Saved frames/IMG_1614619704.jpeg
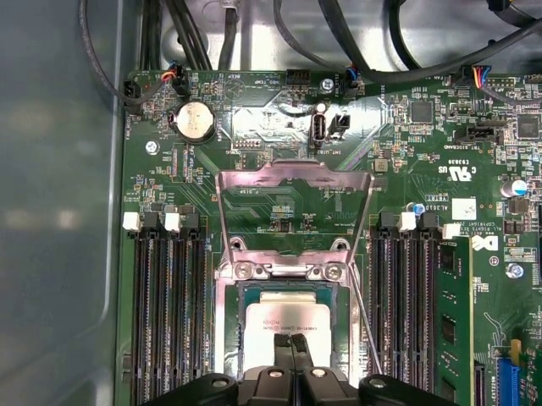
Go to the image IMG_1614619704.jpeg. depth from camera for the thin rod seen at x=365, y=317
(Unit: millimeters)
174 mm
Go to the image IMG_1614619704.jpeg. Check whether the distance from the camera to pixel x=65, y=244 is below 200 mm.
Yes
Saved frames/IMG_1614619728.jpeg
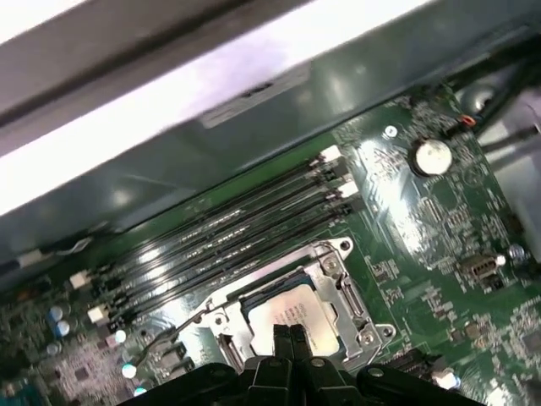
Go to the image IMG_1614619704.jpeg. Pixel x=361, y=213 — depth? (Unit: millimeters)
176 mm
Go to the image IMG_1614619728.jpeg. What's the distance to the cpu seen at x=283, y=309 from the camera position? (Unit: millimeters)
183 mm
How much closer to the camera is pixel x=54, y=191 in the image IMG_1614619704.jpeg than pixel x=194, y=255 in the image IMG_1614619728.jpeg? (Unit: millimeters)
59 mm
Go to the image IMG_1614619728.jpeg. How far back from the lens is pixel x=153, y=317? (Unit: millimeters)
191 mm
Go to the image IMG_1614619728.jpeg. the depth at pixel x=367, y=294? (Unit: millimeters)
192 mm
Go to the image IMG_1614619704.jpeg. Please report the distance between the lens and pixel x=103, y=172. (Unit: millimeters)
169 mm
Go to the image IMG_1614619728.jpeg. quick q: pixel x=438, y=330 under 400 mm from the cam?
Yes
